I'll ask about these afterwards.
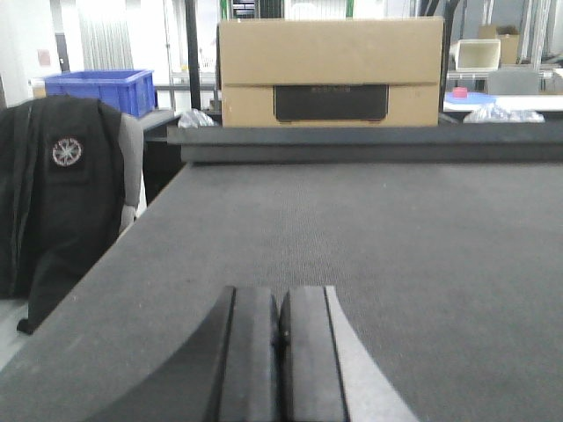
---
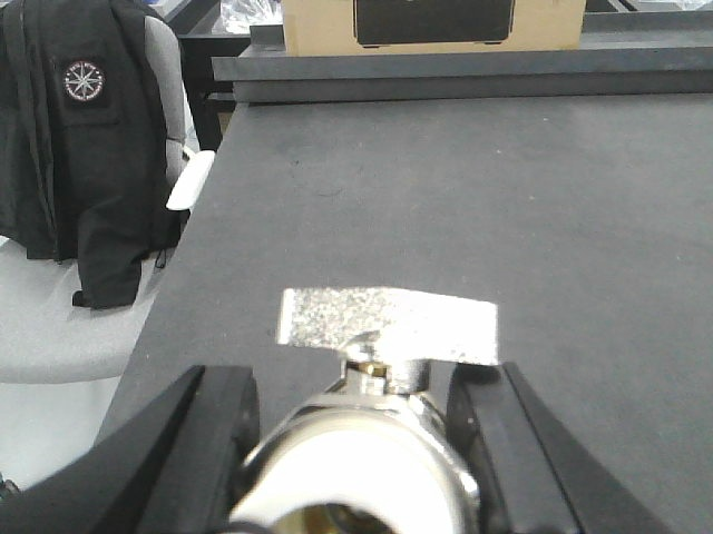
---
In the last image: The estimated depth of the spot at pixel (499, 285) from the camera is 576 mm.
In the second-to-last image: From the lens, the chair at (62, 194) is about 998 mm away.
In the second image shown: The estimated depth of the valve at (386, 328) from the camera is 101 mm.
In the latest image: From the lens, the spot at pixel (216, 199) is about 731 mm away.
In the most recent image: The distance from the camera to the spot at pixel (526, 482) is 78 mm.
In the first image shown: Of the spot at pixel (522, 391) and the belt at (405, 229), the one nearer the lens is the spot at pixel (522, 391).
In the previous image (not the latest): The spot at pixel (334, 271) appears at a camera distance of 490 mm.
